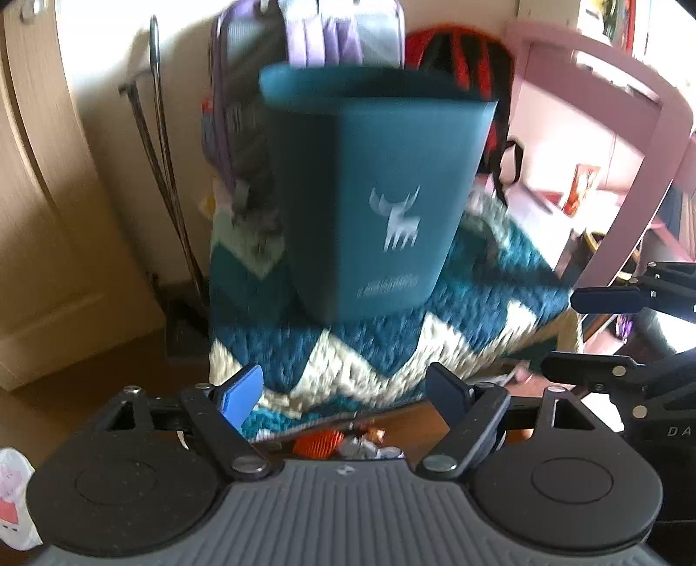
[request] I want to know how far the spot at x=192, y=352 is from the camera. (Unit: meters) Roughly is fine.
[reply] 0.81 meters
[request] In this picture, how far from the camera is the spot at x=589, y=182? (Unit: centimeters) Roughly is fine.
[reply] 78 centimeters
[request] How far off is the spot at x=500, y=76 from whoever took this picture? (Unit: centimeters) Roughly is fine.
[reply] 54 centimeters
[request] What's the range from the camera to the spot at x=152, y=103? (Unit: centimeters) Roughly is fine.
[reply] 48 centimeters
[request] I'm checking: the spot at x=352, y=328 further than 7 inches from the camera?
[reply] yes
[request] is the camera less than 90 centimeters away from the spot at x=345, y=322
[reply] yes
